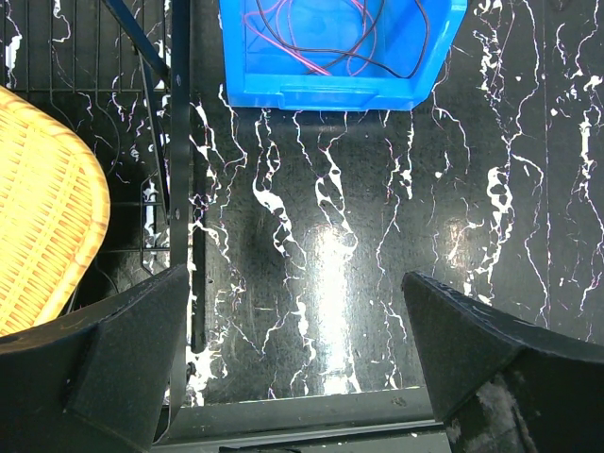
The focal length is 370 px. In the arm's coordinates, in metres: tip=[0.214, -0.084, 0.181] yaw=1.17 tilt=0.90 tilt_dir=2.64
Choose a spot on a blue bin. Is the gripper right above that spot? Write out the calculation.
Blue bin: at (265, 77)
Where the gripper would land: (274, 257)
Gap right in the picture ~ -0.011 m
Gap up in the picture ~ 0.132 m
Picture right, in the arm's axes = (cos(yaw), sin(yaw)) = (cos(1.17), sin(1.17)) = (0.390, 0.921)
Picture up, in the arm's axes = (-sin(yaw), cos(yaw)) = (-0.921, 0.390)
Move = gap right * picture right + gap up * picture up = -0.011 * (0.390, 0.921) + 0.132 * (-0.921, 0.390) = (-0.126, 0.041) m
Goal = tip + move = (0.214, -0.084) + (-0.126, 0.041) = (0.088, -0.043) m
Distance to move = sqrt((-0.126)**2 + 0.041**2) = 0.133 m
Lined up (within 0.02 m)? 0.133 >= 0.02, so no
